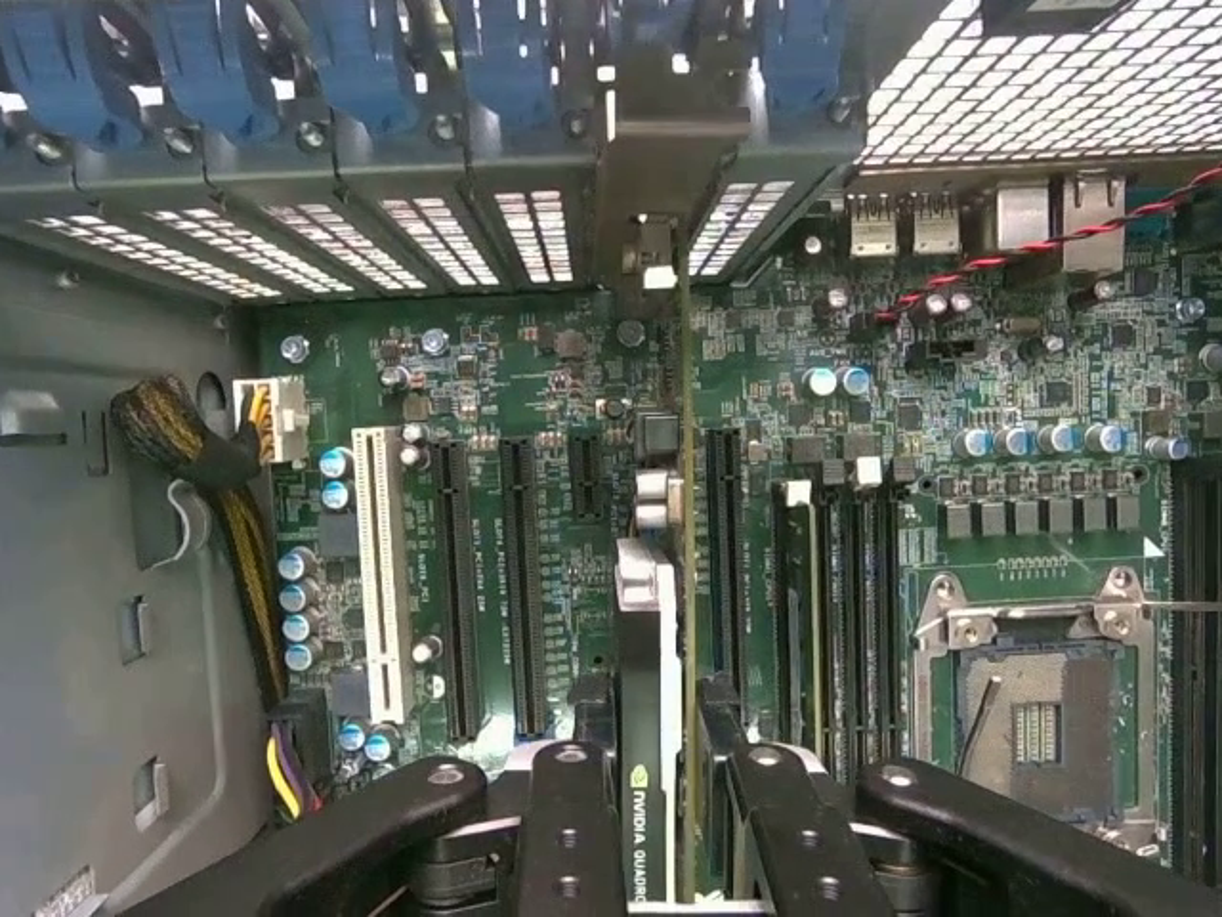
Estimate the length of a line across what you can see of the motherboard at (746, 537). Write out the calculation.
True size ≈ 27.6 cm
Opposite edges: (276, 535), (1172, 540)
Apparent size = √((1172 − 276)² + (540 − 535)²) = 896 px
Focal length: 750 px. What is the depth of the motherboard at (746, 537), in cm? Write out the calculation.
Distance from the camera = focal length × true size ÷ apparent size = 750 × 27.6 ÷ 896 = 23.1 cm
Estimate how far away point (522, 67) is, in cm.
10.3
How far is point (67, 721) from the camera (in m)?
0.147
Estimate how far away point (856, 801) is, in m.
0.099
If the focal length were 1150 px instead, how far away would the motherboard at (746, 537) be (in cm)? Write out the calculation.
Distance from the camera = focal length × true size ÷ apparent size = 1150 × 27.6 ÷ 896 = 35.4 cm
